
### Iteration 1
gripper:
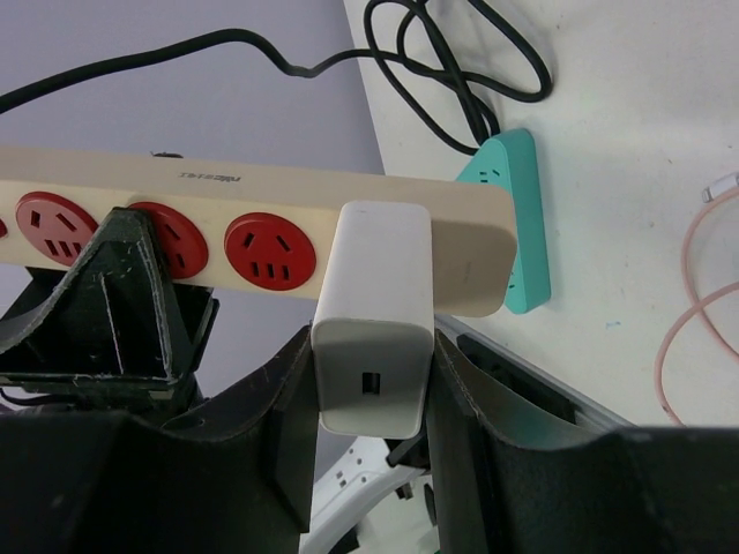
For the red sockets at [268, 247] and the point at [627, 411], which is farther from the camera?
My answer is the point at [627, 411].
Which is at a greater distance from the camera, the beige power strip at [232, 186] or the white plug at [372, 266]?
The beige power strip is more distant.

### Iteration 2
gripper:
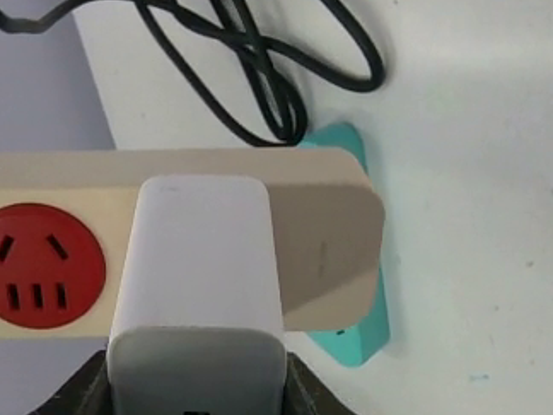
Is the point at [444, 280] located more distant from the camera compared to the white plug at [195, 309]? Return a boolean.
True

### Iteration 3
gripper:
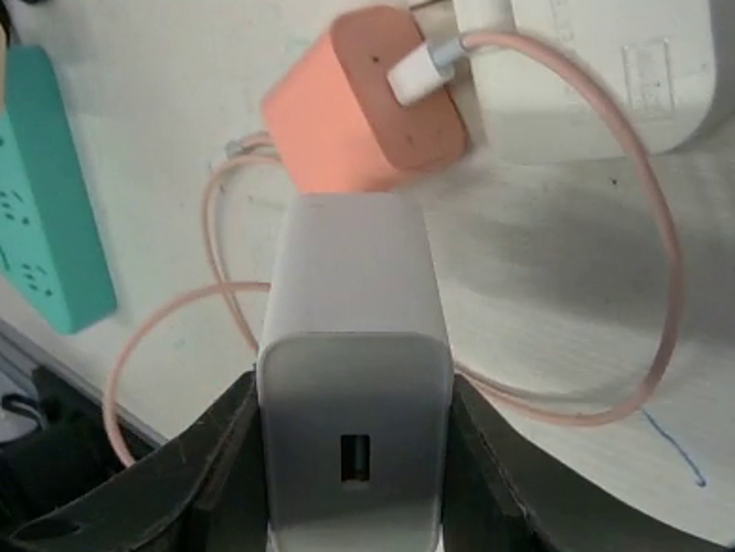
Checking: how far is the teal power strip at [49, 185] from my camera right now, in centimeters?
The depth is 37.2 cm.
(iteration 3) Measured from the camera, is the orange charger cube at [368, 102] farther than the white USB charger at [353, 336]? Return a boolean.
True
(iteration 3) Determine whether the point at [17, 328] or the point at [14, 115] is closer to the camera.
The nearer one is the point at [14, 115].

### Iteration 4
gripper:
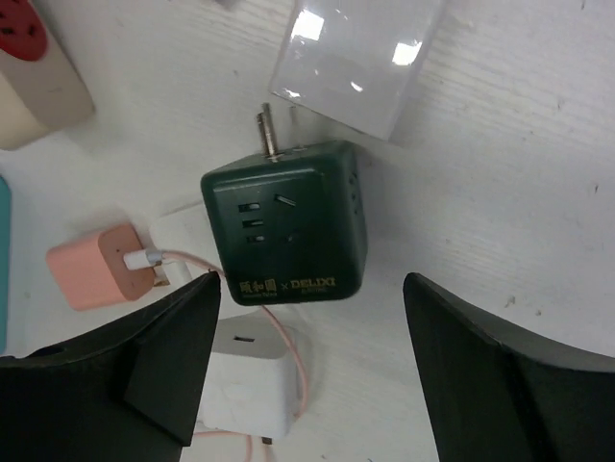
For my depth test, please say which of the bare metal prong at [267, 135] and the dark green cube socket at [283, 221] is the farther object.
The bare metal prong is further.

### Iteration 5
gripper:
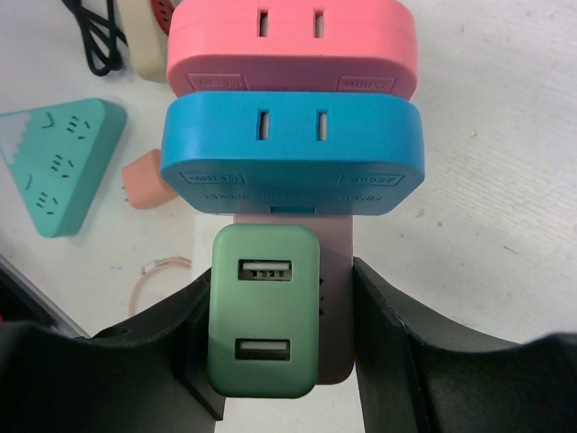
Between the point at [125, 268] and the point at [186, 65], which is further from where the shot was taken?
The point at [125, 268] is deeper.
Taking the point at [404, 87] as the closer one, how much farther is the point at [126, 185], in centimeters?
Estimated 24.0 cm.
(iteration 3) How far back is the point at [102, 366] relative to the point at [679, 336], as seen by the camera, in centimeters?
31.5 cm.
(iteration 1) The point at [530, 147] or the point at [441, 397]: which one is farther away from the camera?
I'd go with the point at [530, 147].
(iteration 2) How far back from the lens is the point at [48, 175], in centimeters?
Approximately 16.7 cm.
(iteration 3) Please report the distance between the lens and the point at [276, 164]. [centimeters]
The point at [276, 164] sits about 25.3 cm away.
